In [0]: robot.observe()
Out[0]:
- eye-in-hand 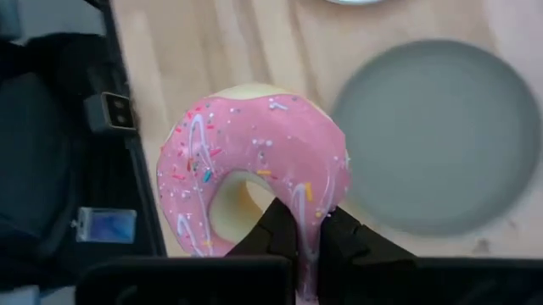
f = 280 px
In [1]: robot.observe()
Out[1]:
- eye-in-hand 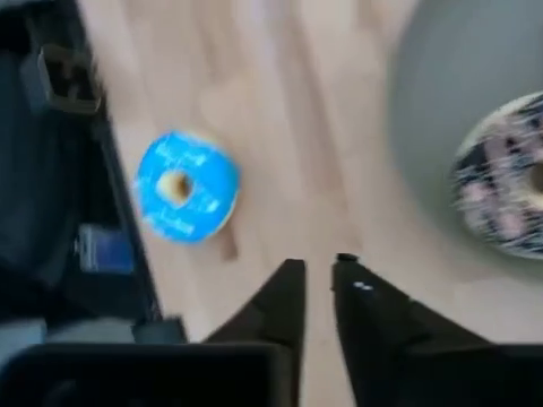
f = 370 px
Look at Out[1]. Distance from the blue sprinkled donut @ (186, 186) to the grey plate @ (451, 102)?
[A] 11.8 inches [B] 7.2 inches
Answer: [B]
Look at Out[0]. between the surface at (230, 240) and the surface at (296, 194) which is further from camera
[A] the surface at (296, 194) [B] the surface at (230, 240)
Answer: [B]
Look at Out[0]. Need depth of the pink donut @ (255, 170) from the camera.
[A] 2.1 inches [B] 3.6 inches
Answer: [B]
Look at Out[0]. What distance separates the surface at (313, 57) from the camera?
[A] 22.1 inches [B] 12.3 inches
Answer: [B]
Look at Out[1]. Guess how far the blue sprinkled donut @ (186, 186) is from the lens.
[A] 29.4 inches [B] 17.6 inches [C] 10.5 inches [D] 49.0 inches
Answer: [C]
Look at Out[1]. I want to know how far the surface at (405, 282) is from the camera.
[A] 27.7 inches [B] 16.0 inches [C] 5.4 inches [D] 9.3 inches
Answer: [D]
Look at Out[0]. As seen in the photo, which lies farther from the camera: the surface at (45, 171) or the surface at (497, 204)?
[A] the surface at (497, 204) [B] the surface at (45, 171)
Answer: [B]
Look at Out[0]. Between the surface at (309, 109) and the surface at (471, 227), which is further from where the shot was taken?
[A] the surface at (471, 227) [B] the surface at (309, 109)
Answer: [A]
